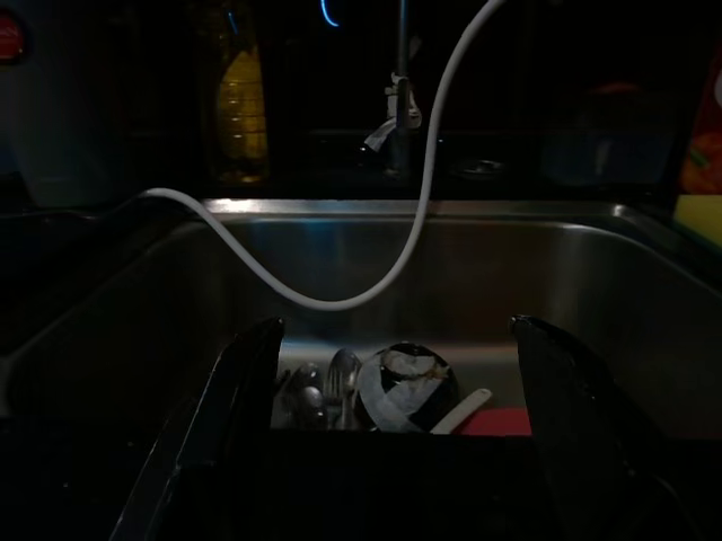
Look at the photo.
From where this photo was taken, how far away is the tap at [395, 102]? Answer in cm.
About 53.1 centimetres

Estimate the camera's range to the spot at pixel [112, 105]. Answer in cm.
About 44.9 centimetres

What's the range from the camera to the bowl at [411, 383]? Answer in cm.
About 47.8 centimetres

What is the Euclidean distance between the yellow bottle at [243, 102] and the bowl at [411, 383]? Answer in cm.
About 38.2 centimetres

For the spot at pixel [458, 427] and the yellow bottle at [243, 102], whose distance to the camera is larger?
The yellow bottle at [243, 102]

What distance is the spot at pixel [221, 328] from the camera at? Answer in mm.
About 553 millimetres

